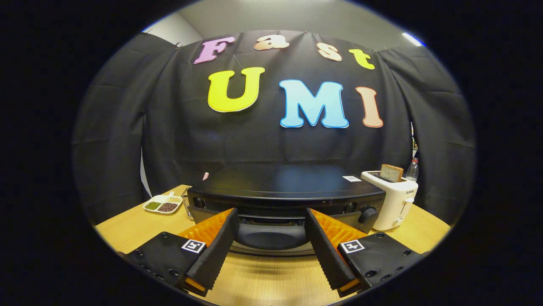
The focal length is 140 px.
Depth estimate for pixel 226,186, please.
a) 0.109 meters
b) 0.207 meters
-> b
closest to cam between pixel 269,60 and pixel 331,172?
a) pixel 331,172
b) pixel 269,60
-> a
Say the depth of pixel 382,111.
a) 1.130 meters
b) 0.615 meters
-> b
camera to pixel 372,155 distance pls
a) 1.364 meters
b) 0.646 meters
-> b
